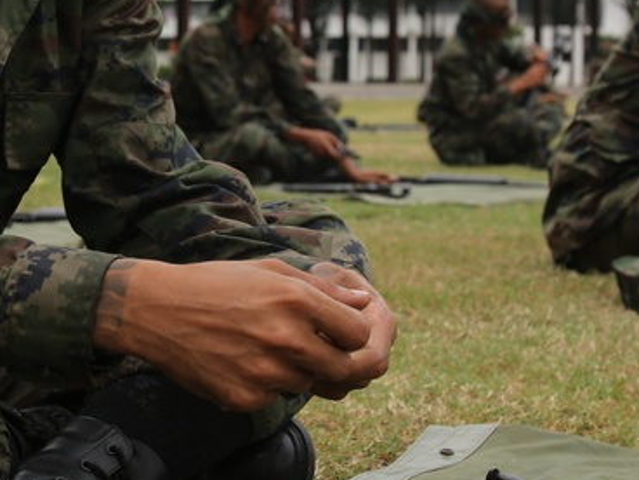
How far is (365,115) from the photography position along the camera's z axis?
21.5 m

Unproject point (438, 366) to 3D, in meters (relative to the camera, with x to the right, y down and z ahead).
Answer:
(0.31, 0.33, 3.99)

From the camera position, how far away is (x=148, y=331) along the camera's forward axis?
1947mm

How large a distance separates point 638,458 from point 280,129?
6711 mm

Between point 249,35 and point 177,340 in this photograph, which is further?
point 249,35

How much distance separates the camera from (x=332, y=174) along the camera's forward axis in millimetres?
9547

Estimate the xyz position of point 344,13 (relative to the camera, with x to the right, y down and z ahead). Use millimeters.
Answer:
(627, -5601, 36542)

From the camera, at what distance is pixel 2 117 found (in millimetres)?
2544

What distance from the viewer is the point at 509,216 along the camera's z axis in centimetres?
811

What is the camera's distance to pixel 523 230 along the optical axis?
738 cm

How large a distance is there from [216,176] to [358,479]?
0.66 meters

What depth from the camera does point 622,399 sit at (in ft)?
12.0

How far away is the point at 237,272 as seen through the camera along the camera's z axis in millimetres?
1938

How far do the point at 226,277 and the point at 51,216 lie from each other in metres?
5.45

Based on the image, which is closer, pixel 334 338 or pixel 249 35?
pixel 334 338

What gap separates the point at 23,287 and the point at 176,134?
813 millimetres

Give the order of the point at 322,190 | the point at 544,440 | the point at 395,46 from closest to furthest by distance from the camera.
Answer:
the point at 544,440, the point at 322,190, the point at 395,46

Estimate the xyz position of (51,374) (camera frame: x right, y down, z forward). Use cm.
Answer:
(-36, 18, 200)

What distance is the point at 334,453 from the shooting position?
316 cm

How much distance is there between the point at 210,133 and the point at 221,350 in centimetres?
779

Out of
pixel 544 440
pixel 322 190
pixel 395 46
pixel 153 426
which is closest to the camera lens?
pixel 153 426

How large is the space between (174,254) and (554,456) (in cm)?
97
